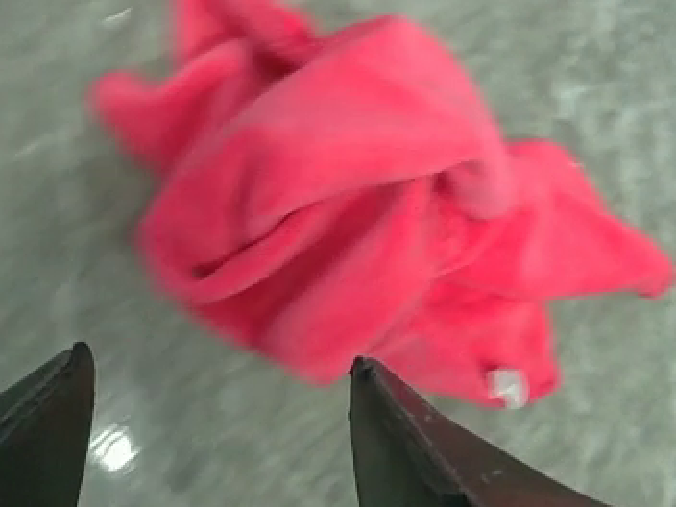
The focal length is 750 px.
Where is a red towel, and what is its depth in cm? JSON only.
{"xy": [344, 214], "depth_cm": 28.4}
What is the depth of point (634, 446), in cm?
43.5
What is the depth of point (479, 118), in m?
0.302
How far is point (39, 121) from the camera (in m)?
0.311
